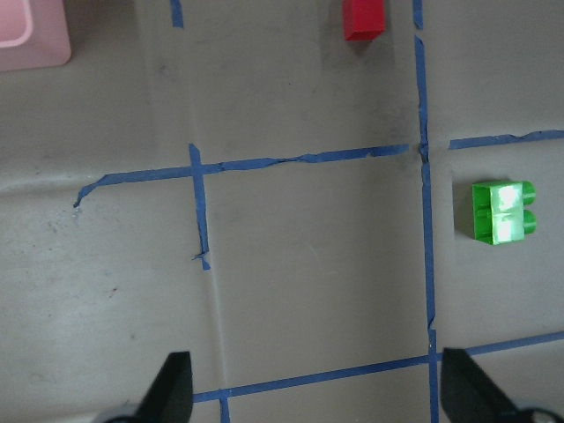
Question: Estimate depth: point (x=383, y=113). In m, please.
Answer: Measured from the camera, point (x=383, y=113) is 0.424 m away.

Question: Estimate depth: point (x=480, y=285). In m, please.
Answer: Measured from the camera, point (x=480, y=285) is 0.464 m away.

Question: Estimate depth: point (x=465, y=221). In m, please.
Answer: Measured from the camera, point (x=465, y=221) is 0.451 m away.

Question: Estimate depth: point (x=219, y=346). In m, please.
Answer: Measured from the camera, point (x=219, y=346) is 0.432 m away.

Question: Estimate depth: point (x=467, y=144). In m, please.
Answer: Measured from the camera, point (x=467, y=144) is 0.440 m away.

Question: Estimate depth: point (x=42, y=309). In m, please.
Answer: Measured from the camera, point (x=42, y=309) is 0.403 m away.

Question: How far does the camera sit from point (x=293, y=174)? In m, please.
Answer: The z-distance from the camera to point (x=293, y=174) is 0.419 m.

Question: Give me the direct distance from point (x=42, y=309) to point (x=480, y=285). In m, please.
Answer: A string stretched from point (x=42, y=309) to point (x=480, y=285) would measure 0.465 m.

